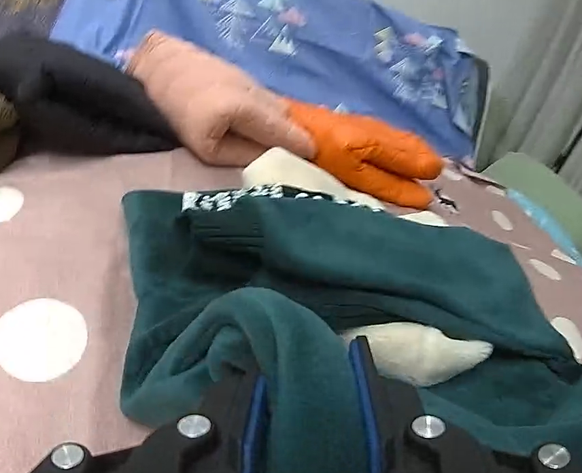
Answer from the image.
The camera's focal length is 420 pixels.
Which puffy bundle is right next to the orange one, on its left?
The pink bundle is next to the orange one, on its left.
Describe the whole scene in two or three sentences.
A dark green garment is spread out on a dusty pink, white-dotted fabric surface, with part of it held up near the dark gripper at the bottom. Behind it lie bundles of black, pink and orange fabric. A blue cloth printed with trees is at the back, and a grey curtain hangs at the right.
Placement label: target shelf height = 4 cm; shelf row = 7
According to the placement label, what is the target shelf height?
The target shelf height is 4 cm.
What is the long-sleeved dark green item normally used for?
Wearing as clothing
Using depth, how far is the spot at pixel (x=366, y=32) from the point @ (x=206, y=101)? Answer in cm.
99.2
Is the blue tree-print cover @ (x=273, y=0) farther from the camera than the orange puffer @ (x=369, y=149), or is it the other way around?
blue tree-print cover
